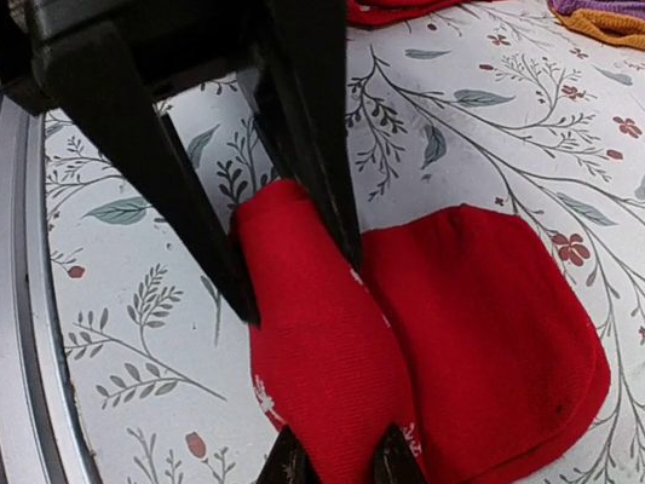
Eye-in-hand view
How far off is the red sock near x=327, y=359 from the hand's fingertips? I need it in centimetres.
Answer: 2.8
